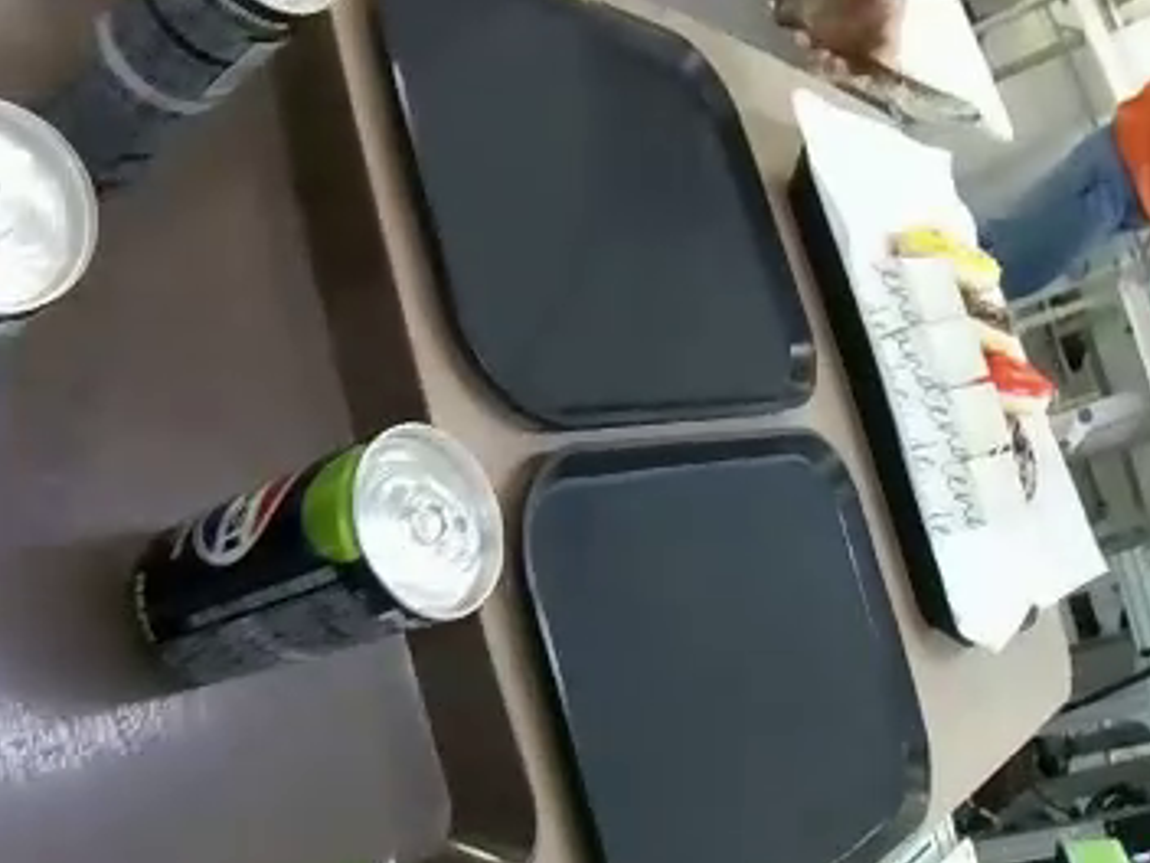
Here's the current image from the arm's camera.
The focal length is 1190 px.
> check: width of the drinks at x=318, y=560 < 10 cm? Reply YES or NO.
YES
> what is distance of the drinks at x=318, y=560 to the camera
Estimated at 28.7 cm.
